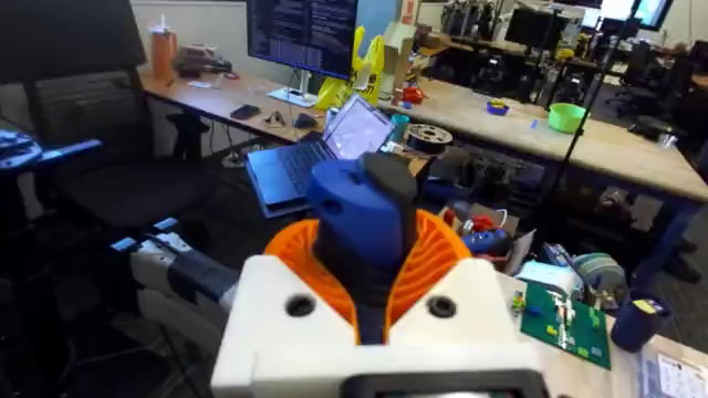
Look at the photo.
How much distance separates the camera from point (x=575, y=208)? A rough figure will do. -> approximately 2.26 m
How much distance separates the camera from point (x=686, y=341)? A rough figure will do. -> approximately 2.06 m
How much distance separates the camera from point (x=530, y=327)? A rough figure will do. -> approximately 0.77 m
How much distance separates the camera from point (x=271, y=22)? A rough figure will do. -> approximately 1.94 m
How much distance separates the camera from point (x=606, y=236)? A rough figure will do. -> approximately 2.16 m
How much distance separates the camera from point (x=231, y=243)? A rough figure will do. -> approximately 2.18 m
